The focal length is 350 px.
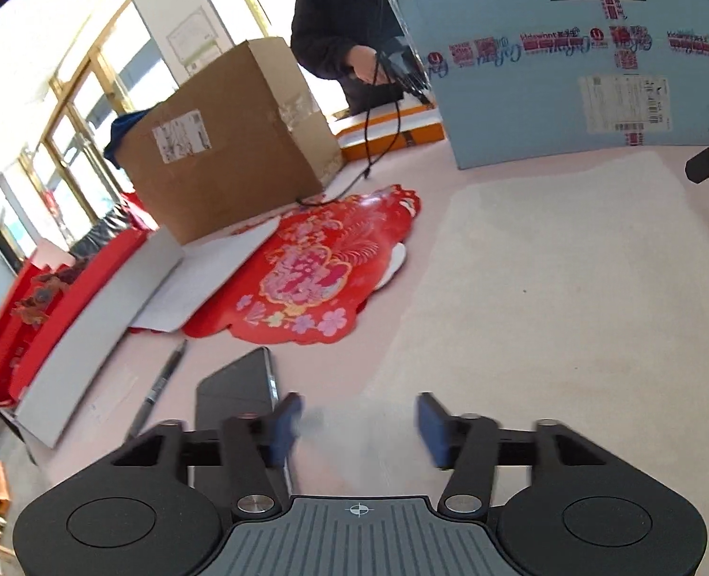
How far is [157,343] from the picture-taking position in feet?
1.310

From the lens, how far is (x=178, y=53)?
154.0 centimetres

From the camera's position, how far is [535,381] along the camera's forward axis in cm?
17.1

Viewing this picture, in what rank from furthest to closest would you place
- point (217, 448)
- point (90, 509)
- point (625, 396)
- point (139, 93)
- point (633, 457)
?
point (139, 93)
point (625, 396)
point (633, 457)
point (217, 448)
point (90, 509)

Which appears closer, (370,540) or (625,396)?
(370,540)

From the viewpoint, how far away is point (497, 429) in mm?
86

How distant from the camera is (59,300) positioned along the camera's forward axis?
0.420m

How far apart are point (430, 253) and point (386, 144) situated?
36.7 cm

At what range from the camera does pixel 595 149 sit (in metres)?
0.336

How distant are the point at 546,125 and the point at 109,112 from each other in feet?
12.322

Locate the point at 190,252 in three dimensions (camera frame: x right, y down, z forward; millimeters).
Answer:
(-308, -70, 615)

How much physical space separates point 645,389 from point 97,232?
254.7 centimetres

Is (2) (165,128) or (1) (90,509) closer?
(1) (90,509)

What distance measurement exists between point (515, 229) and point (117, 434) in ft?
1.445

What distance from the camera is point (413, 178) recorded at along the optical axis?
45.7cm

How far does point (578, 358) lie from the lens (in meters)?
0.167

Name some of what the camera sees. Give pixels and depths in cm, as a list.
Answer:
- white shopping bag (540, 291): 21.8 cm
- red paper cutting (313, 272): 35.3 cm

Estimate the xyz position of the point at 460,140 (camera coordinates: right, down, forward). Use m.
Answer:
(0.127, -0.182, 0.393)
